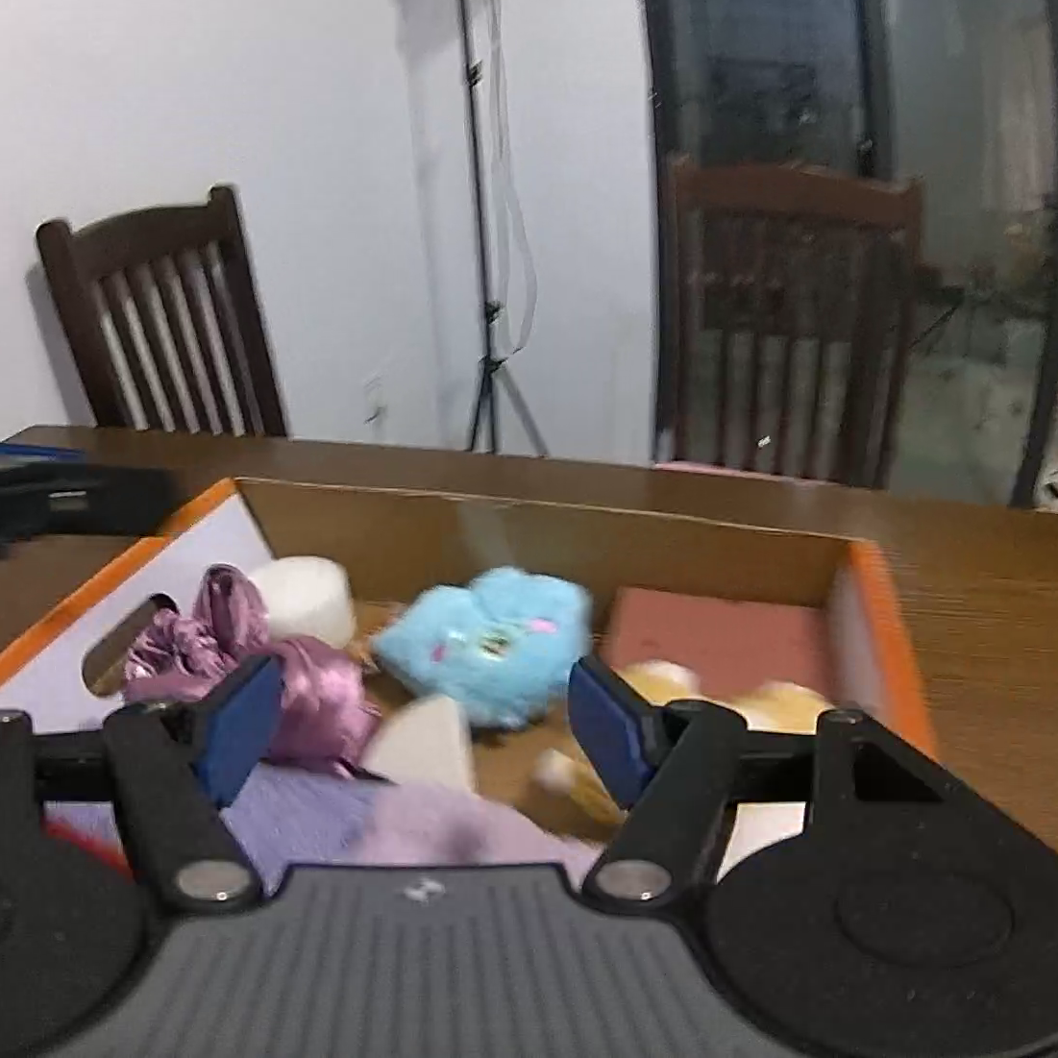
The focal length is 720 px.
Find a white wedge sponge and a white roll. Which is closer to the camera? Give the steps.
White wedge sponge: pixel (425, 736), depth ≈ 25.7 cm
White roll: pixel (305, 588), depth ≈ 34.7 cm
Compare the depths: 25.7 < 34.7
Closer: white wedge sponge
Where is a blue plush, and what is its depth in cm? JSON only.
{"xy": [486, 640], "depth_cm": 29.4}
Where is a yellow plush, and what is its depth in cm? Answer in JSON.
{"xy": [760, 697], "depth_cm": 22.0}
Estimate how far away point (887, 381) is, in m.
0.890
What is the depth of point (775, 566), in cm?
29.6
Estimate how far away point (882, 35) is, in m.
1.180
